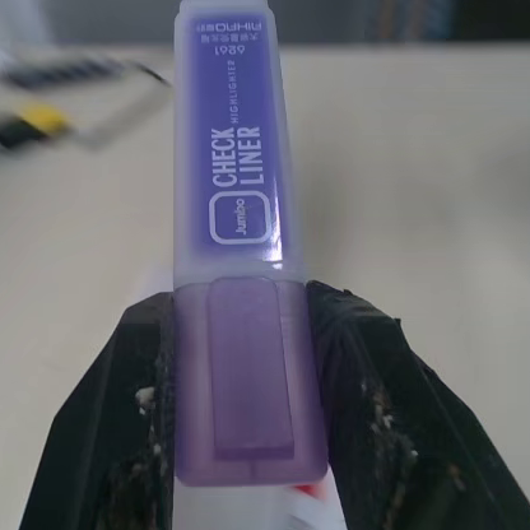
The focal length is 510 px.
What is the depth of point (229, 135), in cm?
10.8
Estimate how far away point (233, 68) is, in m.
0.115
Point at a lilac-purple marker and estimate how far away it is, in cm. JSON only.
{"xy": [247, 399], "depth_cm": 8.2}
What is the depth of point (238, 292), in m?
0.093
